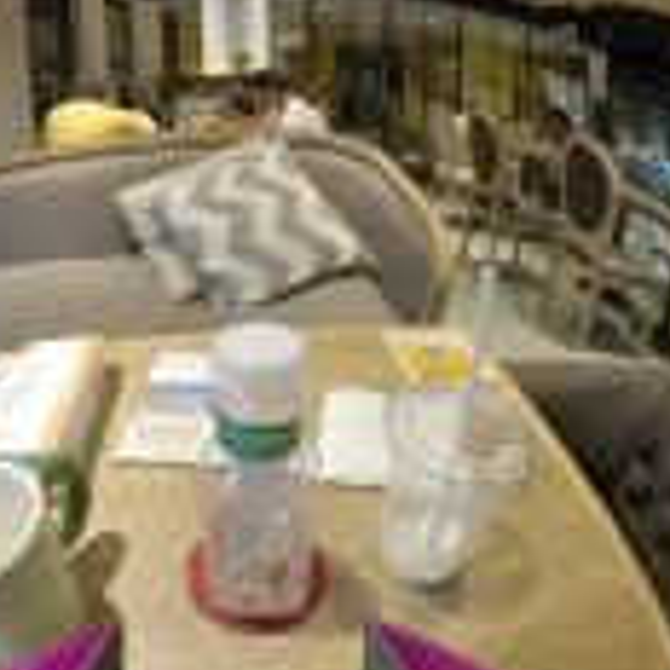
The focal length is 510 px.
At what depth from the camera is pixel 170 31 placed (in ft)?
16.749

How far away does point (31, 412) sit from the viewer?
1.056ft

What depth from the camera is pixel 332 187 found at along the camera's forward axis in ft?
4.275

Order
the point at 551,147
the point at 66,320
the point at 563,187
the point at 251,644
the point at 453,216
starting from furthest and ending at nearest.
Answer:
1. the point at 453,216
2. the point at 551,147
3. the point at 563,187
4. the point at 66,320
5. the point at 251,644

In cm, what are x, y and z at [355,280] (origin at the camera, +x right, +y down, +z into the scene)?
(5.1, -13.4, 121.5)

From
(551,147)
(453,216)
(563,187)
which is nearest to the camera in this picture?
(563,187)

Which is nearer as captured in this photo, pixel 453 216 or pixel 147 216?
pixel 147 216

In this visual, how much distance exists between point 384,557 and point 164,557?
14.1 cm

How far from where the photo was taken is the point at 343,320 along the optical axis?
3.473ft

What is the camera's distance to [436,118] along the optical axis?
3.562 meters

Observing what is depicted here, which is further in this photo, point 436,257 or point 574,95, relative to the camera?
point 574,95

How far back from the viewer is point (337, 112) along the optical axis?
18.656 feet

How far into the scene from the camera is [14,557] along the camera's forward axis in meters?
0.166

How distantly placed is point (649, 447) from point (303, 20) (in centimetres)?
602.2

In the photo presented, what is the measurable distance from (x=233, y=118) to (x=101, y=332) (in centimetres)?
214.4

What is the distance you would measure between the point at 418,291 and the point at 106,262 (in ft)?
2.624

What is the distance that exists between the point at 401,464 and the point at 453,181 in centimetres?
353.6

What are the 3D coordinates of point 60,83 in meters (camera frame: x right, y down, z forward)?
(-2.071, -2.217, 3.335)

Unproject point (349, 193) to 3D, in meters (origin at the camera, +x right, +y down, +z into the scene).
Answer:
(0.047, -0.372, 1.291)

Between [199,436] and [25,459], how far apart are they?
0.460 feet

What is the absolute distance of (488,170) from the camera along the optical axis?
265.8cm

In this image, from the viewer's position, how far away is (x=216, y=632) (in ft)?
0.794

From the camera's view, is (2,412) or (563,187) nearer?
(2,412)
